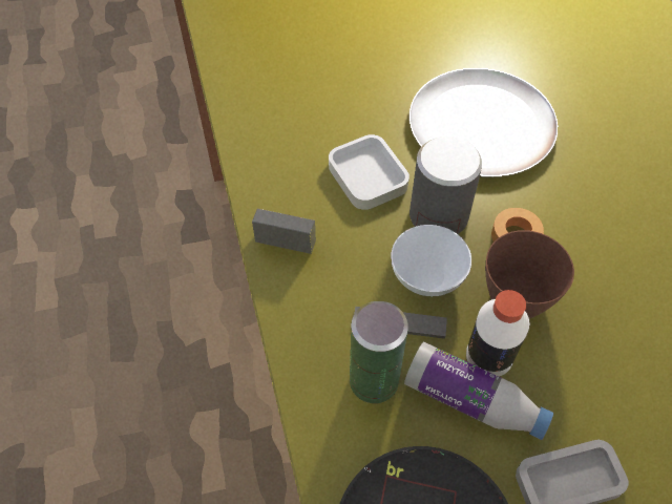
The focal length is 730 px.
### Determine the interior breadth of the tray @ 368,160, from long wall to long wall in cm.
7.0 cm

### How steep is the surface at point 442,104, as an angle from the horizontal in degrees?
0°

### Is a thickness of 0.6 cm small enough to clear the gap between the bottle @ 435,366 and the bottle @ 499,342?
yes

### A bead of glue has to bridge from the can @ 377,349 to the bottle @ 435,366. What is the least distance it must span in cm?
0.6 cm

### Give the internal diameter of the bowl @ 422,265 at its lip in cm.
8.8 cm

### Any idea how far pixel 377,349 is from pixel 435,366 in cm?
10.6 cm

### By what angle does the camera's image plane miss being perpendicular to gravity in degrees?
34°

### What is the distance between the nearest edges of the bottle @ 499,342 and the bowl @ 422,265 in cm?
4.8 cm

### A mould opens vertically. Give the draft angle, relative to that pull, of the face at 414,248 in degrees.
40°

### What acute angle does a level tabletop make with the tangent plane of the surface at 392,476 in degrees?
17°

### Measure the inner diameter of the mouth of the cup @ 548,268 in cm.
9.2 cm

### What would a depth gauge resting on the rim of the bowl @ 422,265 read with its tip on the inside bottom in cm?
3.9 cm

